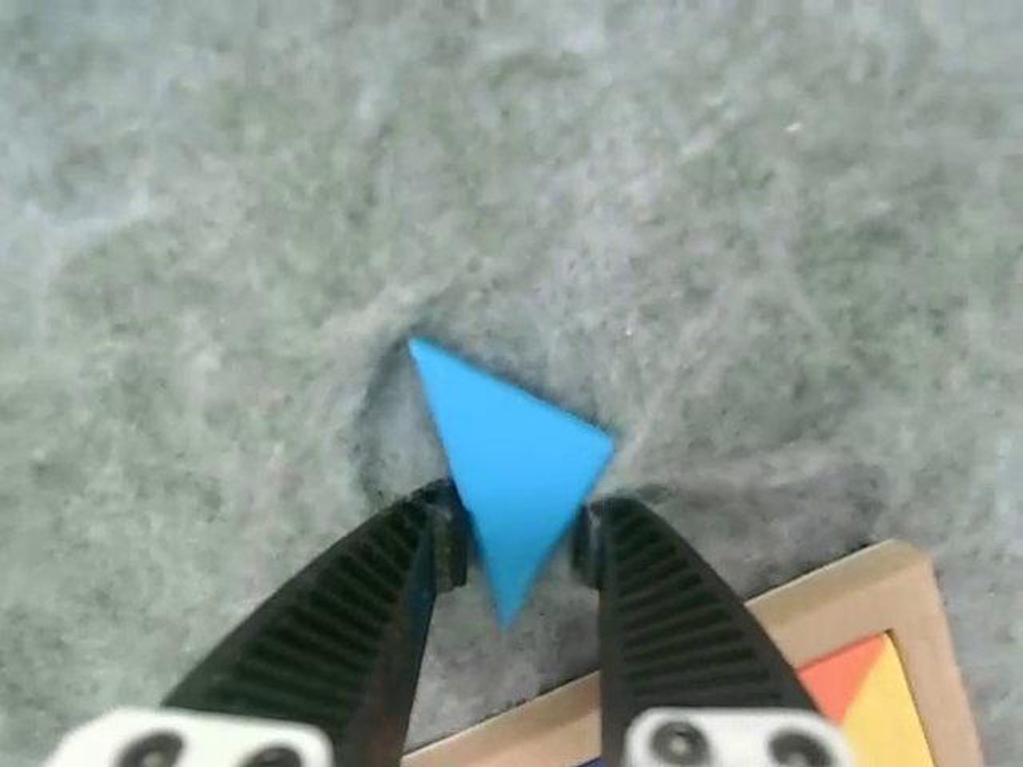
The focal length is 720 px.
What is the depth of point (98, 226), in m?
0.10
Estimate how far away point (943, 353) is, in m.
0.12
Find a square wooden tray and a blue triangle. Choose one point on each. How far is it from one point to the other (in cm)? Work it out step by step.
Square wooden tray: pixel (831, 596), depth ≈ 12.4 cm
Blue triangle: pixel (509, 456), depth ≈ 11.0 cm
Gap in the image plane ≈ 6.1 cm
Depth gap = 12.4 - 11.0 = 1.4 cm
Total distance = sqrt(gap in the image plane^2 + depth gap^2) = sqrt(6.1^2 + 1.4^2) = 6.3 cm
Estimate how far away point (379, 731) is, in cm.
8.4
